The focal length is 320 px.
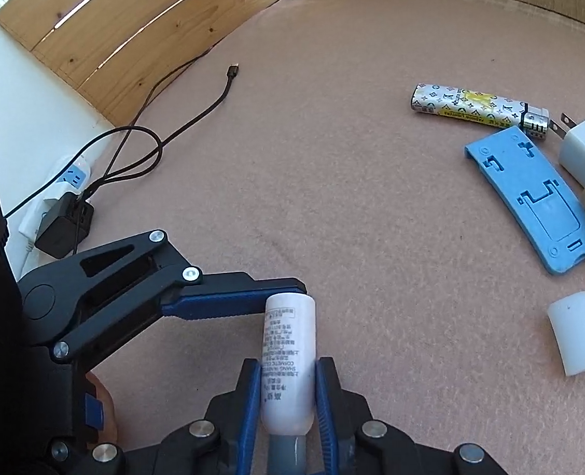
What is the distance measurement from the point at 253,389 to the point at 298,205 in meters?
0.105

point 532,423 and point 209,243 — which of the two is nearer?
point 532,423

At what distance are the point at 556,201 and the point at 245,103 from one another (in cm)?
23.8

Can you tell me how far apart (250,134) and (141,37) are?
27.7 centimetres

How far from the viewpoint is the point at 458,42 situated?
0.197 metres

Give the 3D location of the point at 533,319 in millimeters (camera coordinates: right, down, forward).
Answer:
(96, 28, 97)

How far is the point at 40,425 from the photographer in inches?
2.65

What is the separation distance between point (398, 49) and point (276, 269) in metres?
0.204

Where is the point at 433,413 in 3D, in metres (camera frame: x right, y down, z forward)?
(0.053, 0.063, 0.097)

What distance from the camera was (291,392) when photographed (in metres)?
0.101

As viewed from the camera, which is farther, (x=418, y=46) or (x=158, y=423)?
(x=418, y=46)

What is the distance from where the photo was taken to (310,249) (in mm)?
156

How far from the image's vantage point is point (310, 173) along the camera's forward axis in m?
0.182

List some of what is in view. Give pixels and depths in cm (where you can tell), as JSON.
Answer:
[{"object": "power strip", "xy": [62, 185], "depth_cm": 28.8}, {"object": "black cable", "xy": [192, 123]}, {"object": "pink table cover", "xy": [389, 289], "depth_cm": 13.0}]

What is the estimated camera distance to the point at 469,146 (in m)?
0.139

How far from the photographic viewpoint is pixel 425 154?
156 millimetres

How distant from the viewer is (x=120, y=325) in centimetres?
10.5

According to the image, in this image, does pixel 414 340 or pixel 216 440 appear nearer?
pixel 216 440
